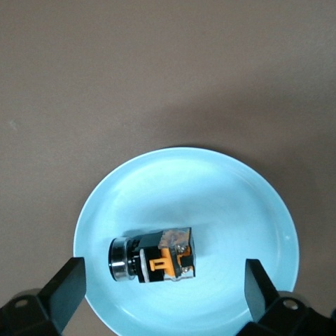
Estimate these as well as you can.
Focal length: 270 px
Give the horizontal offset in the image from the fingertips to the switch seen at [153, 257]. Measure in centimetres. left 1.1cm
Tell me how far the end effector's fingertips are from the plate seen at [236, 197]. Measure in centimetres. 9.1cm
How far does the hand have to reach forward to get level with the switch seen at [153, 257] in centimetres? 4.1cm
